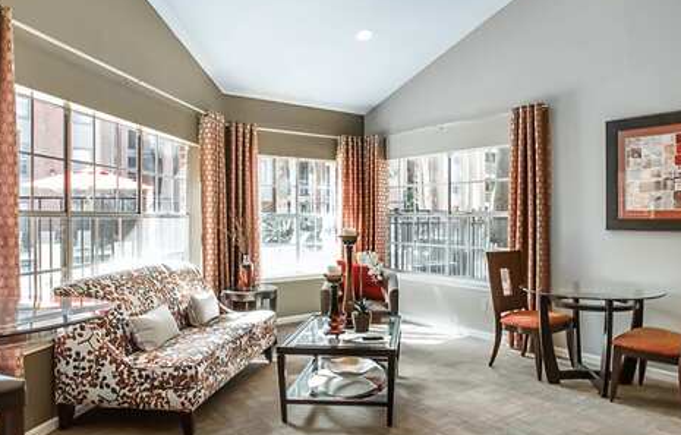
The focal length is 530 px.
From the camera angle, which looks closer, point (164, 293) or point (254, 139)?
point (164, 293)

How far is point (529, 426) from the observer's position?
9.98ft

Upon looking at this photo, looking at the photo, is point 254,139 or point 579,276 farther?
point 254,139

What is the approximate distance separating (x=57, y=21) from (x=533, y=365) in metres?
4.17

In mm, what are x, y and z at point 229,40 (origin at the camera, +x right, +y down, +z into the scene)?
(-994, -1596, 4936)

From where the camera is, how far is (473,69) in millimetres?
5300

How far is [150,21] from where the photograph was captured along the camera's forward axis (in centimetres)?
436

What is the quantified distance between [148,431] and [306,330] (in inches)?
46.4

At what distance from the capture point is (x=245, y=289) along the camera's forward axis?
5.20 m

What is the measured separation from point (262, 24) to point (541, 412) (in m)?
3.81

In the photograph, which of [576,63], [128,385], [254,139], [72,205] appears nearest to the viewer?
[128,385]

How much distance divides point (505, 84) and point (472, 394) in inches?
115

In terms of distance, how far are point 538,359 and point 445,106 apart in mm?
2891

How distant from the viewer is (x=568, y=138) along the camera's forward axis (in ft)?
14.7

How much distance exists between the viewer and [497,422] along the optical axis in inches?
123

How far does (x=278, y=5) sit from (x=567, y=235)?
3117 millimetres

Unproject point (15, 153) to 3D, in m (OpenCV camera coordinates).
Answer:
(-1.66, -0.33, 2.85)

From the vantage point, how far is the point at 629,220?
4.03 m

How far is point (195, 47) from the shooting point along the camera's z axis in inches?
199

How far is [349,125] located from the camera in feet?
22.0

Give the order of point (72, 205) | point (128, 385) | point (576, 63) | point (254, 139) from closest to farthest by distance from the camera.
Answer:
point (128, 385)
point (72, 205)
point (576, 63)
point (254, 139)

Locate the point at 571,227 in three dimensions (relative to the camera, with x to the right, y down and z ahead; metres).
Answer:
(2.00, 0.09, 4.46)
